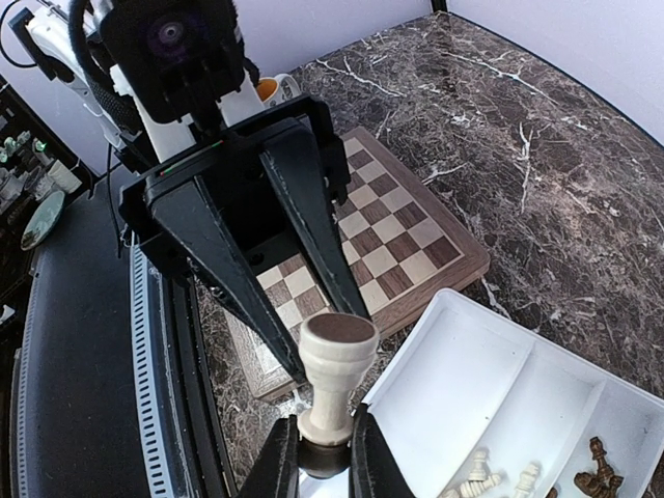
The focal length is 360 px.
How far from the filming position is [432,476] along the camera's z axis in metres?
0.266

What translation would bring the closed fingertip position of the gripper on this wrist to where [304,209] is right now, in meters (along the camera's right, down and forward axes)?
(-0.006, -0.066, 0.025)

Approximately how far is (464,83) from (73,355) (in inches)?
32.25

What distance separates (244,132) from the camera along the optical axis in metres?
0.142

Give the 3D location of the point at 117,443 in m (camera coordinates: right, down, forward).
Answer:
(-0.277, 0.263, 0.378)

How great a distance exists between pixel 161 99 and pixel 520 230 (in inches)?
15.29

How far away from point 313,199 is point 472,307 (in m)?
0.245

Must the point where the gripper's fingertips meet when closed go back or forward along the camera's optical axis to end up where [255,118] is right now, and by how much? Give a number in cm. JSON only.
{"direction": "forward", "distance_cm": 4.9}

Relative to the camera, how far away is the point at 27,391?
48.6 centimetres

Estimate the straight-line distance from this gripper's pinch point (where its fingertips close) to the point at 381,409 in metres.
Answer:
0.251

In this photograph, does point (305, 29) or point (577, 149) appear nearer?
point (577, 149)

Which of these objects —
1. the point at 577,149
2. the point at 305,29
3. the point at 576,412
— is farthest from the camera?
the point at 305,29

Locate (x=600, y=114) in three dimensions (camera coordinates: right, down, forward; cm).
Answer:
(43.0, -20.9, 40.6)

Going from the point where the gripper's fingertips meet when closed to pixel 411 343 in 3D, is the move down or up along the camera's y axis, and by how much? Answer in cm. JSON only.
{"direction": "down", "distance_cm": 3.4}

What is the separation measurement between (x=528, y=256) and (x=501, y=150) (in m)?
0.168

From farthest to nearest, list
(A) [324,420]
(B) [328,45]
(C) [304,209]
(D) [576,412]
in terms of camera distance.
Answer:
(B) [328,45] > (D) [576,412] > (C) [304,209] > (A) [324,420]

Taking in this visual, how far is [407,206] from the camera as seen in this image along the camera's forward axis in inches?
15.96

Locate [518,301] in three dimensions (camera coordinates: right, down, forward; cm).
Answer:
(20.3, 5.3, 32.8)

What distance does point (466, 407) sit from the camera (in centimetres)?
29.0

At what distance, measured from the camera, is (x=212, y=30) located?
0.086 m

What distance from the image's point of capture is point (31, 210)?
34.53 inches

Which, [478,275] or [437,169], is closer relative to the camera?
[478,275]

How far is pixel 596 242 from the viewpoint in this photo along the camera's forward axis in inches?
12.74

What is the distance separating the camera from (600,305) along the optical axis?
289mm

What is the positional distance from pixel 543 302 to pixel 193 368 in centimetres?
41.1

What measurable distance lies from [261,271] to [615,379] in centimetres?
30.2
